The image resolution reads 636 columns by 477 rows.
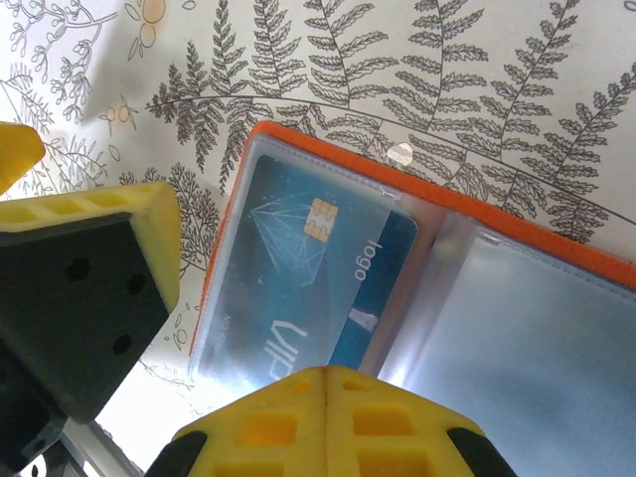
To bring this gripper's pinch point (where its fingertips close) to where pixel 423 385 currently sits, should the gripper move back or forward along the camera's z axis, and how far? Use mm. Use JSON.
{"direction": "forward", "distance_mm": 19}

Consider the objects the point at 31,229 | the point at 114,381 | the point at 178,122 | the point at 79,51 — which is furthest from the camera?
the point at 79,51

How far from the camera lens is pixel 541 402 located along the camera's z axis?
0.10m

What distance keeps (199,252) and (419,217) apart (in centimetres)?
8.7

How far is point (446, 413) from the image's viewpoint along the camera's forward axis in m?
0.07

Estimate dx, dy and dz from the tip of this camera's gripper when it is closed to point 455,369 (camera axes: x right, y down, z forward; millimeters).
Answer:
(36, 1, 14)

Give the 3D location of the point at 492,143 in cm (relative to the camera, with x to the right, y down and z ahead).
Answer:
(4.3, -2.4, 9.7)

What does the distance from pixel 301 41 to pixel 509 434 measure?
12.8cm

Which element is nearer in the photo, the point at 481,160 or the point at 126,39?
the point at 481,160

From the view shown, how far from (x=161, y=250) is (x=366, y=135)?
6.7 centimetres

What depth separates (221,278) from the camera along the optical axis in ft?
0.47

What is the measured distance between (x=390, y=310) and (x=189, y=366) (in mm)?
93

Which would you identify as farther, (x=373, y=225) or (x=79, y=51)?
(x=79, y=51)

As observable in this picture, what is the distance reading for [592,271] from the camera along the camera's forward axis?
0.293 feet

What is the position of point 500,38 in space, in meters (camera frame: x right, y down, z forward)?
(0.044, -0.049, 0.094)

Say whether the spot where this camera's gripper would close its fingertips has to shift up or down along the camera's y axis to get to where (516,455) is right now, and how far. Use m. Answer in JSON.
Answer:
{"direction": "down", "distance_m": 0.022}

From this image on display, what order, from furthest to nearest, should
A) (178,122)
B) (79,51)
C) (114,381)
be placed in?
(79,51) → (178,122) → (114,381)

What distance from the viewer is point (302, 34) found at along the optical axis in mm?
120

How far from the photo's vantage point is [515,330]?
0.325 feet

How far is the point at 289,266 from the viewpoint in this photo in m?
0.13

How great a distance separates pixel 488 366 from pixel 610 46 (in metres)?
0.08

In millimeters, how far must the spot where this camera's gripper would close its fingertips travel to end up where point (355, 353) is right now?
29

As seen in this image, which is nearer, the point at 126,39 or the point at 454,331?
the point at 454,331

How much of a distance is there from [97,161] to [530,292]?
18.1 centimetres

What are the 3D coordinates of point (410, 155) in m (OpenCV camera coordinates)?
(0.025, -0.023, 0.108)

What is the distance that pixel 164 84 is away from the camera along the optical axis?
0.494 ft

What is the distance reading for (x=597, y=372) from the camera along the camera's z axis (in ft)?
0.30
